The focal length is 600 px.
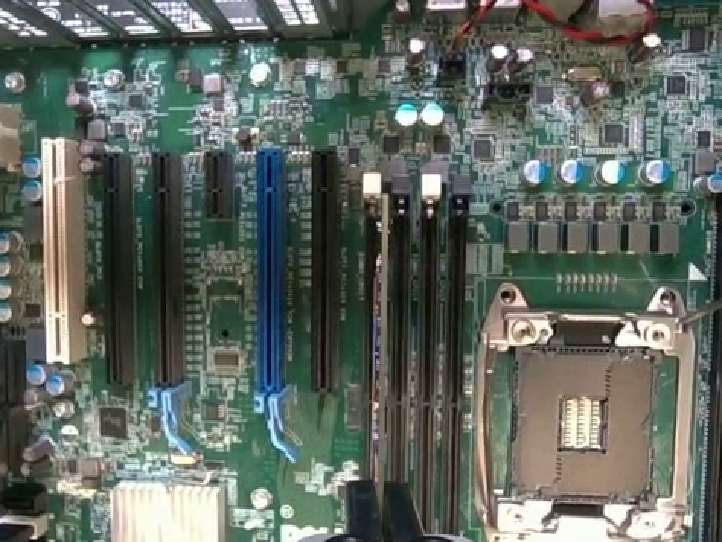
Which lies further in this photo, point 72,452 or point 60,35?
point 72,452

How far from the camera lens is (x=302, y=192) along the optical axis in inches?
9.03

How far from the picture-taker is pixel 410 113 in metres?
0.217

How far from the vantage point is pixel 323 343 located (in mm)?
228

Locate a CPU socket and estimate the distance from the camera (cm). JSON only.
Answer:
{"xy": [587, 420], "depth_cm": 22.6}

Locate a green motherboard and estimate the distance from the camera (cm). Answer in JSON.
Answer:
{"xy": [226, 99], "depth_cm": 22.9}

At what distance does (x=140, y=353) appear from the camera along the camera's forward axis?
235 mm

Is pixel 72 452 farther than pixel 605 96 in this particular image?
Yes

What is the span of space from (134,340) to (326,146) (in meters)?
0.108

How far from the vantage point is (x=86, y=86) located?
0.759 ft

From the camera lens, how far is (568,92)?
221 millimetres

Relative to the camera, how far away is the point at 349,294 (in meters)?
0.230

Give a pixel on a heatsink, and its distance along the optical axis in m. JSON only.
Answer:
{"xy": [163, 529], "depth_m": 0.231}

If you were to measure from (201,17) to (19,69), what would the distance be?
0.087 metres

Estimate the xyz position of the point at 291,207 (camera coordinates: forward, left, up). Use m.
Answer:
(0.230, 0.027, 0.024)

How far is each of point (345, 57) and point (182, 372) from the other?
0.450 feet

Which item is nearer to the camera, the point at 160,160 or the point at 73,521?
the point at 160,160

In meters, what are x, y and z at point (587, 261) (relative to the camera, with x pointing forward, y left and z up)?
(0.224, -0.083, 0.004)

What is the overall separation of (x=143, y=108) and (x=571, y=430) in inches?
8.08

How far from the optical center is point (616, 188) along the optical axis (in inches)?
8.71
